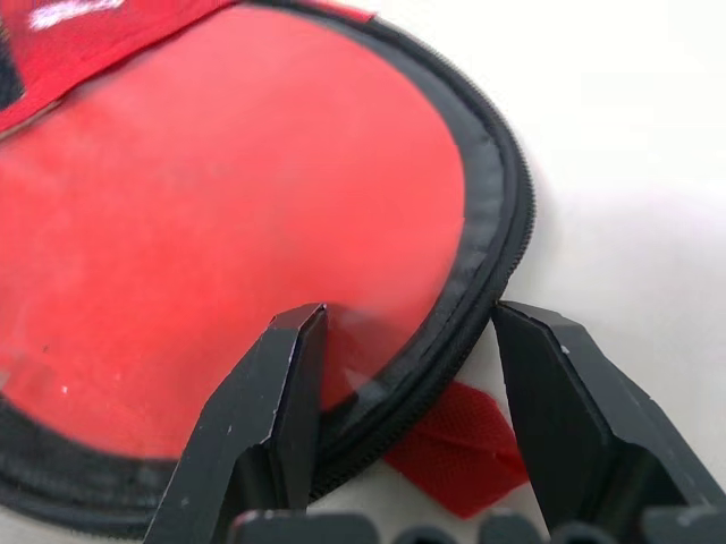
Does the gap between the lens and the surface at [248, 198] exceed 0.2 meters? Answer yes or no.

no

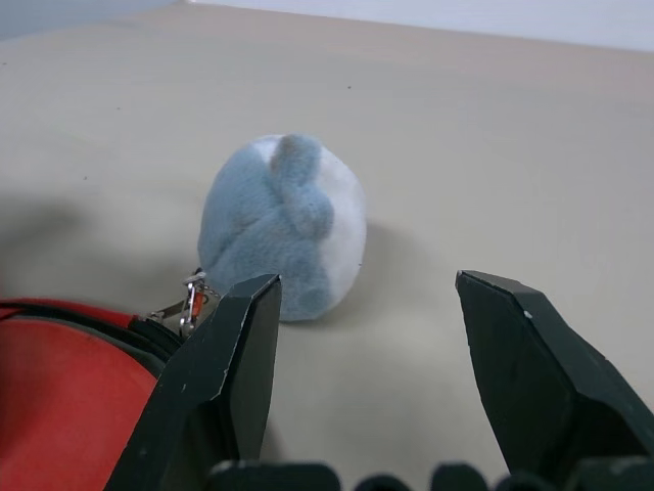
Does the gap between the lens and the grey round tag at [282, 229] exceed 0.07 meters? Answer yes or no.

yes

